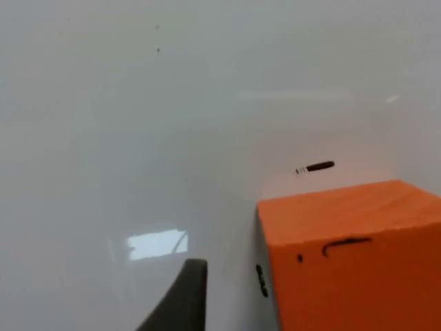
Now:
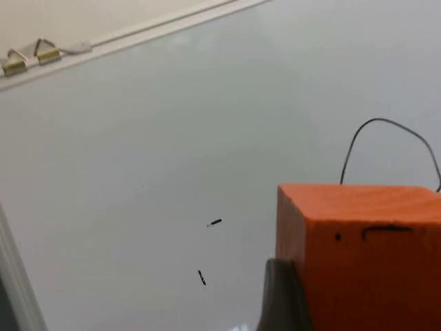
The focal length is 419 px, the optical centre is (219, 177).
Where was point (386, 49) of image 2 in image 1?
out of view
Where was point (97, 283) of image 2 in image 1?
[41, 251]
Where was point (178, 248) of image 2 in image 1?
[221, 210]
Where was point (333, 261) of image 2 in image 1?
moved
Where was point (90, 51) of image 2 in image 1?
out of view
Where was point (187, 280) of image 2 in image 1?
[229, 278]
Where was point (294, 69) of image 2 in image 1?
out of view
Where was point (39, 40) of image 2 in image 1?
out of view
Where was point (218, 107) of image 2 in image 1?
out of view
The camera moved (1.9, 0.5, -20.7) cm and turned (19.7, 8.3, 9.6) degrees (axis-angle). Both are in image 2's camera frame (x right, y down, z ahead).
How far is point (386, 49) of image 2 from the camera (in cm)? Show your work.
Same point in image 1: out of view, so can't triangulate
Depth ≈ 39.4 cm
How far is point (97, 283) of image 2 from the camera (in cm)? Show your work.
Same point in image 1: (41, 251)
Lens distortion: small
With the camera's turn undone = (41, 251) rotated by (-19.7, -8.3, -9.6) degrees = (-39, 474)
Shift in y = 474 - 283 = 191 px
Pixels from centre = 474 - 177 = 297 px
Depth = (focal length * move down - pixels from centre * move ahead) / shift = (419 * 0.5 - 297 * (-20.7)) / 191 = (209.5 - (-6147.9)) / 191 = 6357.4 / 191 = 33.3 cm
